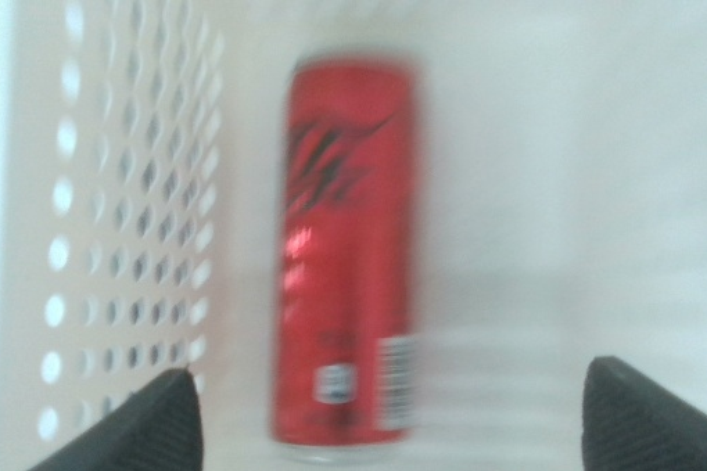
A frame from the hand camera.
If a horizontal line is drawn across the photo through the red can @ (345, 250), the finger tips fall below it.
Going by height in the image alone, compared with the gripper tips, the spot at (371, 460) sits lower.
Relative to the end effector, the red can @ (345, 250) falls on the left.
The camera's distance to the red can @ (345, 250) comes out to 20.8 centimeters.
